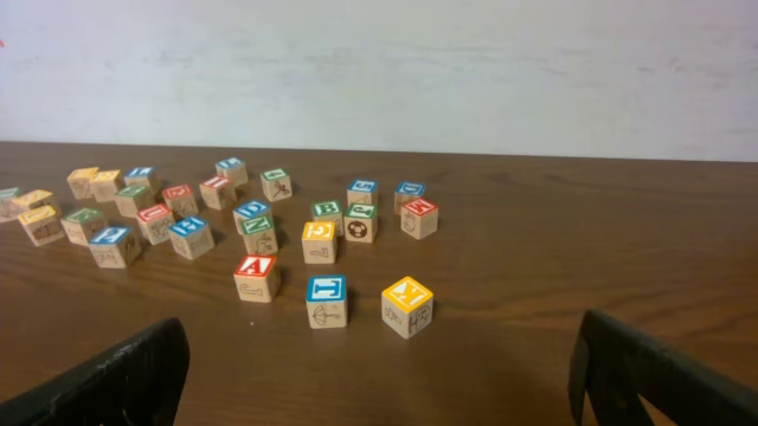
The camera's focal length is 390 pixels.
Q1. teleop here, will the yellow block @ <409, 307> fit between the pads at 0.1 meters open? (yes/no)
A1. Yes.

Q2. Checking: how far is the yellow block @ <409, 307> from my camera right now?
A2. The depth is 290 millimeters.

